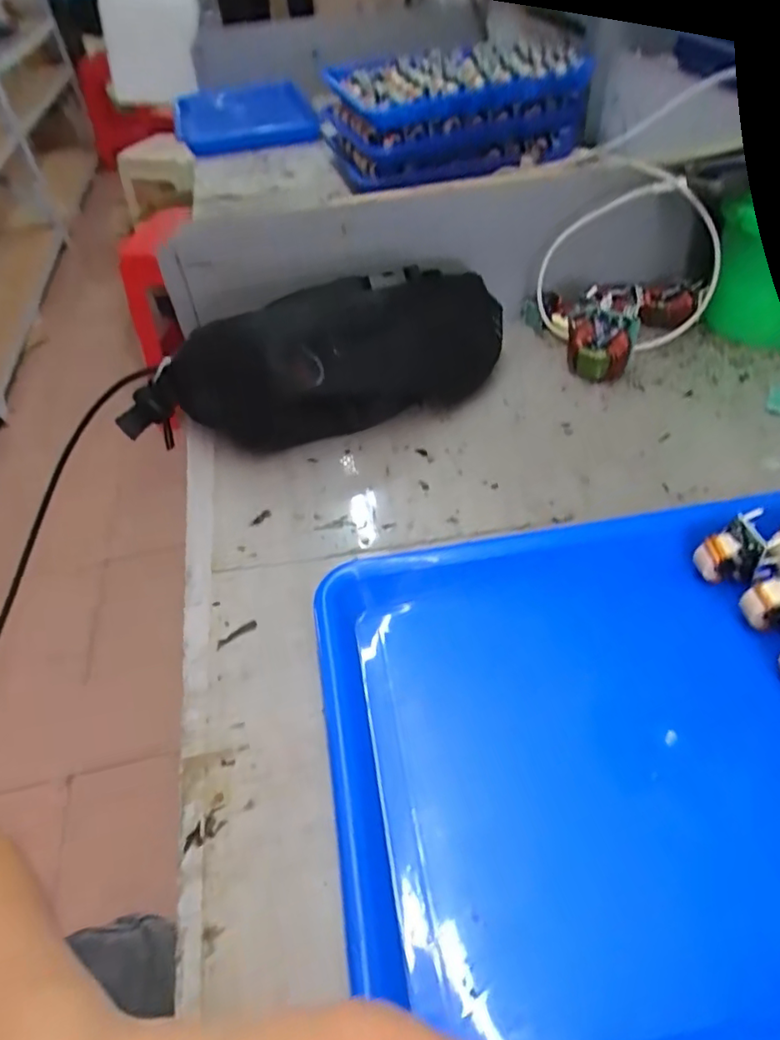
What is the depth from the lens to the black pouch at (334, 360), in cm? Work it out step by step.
Opposite edges: (117, 419), (502, 314)
Real span parallel to the image plane ≈ 32.2 cm
Apparent span = sqrt((502 - 117)^2 + (419 - 314)^2) = 399 px
Focal length ≈ 600 px
Depth = focal length * real span / apparent span = 600 * 32.2 / 399 = 48.4 cm
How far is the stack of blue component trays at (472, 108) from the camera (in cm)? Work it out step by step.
Opposite edges: (321, 132), (588, 88)
Real span parallel to the image plane ≈ 37.2 cm
Apparent span = sqrt((588 - 321)^2 + (132 - 88)^2) = 271 px
Depth = focal length * real span / apparent span = 600 * 37.2 / 271 = 82.4 cm
